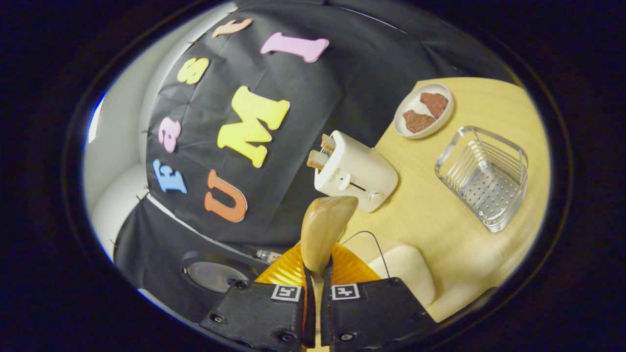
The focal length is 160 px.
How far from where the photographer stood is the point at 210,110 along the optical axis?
60.8 cm

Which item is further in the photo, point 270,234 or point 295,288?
point 270,234

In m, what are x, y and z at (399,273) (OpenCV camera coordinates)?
(0.133, 0.168, 0.178)

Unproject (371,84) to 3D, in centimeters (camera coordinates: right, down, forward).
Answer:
(22.4, -42.0, 48.5)

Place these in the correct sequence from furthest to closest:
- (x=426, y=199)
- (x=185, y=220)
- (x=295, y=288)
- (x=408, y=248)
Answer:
(x=185, y=220)
(x=426, y=199)
(x=408, y=248)
(x=295, y=288)

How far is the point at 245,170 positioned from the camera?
0.721 metres

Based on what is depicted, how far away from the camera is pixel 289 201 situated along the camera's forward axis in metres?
0.776

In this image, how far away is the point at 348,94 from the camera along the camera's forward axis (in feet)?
1.701

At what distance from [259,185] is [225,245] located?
650 mm

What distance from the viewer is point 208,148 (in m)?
0.689

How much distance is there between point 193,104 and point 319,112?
2.376ft

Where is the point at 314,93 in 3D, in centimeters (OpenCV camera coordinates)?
(0.1, -37.7, 53.0)

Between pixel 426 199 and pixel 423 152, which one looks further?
pixel 423 152

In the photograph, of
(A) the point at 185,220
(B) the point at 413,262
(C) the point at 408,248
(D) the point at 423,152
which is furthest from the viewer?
(A) the point at 185,220

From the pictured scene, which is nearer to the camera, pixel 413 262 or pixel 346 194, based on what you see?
pixel 413 262

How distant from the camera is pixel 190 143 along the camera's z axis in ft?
2.206

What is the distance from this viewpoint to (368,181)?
1.002 ft

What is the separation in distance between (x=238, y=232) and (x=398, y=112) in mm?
1085

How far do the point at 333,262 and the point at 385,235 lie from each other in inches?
9.38

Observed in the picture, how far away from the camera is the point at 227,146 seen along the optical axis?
68.3 centimetres

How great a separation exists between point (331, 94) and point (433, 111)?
387 mm

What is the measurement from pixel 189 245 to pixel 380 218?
1.337 metres

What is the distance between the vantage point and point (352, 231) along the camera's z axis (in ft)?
1.322
